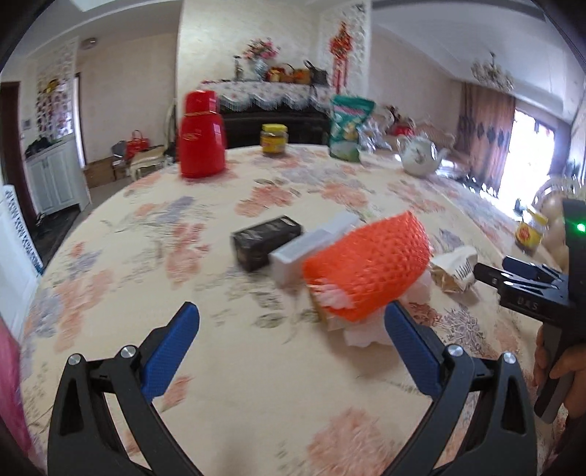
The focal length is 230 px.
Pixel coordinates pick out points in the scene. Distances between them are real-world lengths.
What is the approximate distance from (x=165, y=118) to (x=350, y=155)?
3.567 m

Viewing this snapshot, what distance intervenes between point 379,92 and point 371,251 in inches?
156.12

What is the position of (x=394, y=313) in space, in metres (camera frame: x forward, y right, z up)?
(0.099, 0.050, -0.036)

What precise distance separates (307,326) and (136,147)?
393.1 centimetres

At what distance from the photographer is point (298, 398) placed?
0.484 ft

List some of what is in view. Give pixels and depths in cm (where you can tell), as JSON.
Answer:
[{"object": "black box", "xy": [267, 238], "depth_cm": 26.3}, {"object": "white box", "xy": [315, 249]}, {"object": "orange foam net", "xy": [370, 267]}]

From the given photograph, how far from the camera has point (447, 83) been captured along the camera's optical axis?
3349 millimetres

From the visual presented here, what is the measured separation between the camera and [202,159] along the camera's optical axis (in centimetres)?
51.9

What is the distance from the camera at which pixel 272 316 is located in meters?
0.217

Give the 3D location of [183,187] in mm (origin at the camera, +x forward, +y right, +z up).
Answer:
(482, -258, 127)

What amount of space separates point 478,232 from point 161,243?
65.3cm

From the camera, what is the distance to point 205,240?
1.036ft

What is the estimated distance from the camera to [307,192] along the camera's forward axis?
1.597ft

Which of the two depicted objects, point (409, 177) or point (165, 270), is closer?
point (165, 270)

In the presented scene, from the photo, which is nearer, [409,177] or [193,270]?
[193,270]

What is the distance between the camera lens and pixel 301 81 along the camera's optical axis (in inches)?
84.28

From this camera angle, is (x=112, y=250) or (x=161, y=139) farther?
(x=161, y=139)

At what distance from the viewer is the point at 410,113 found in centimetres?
341.0
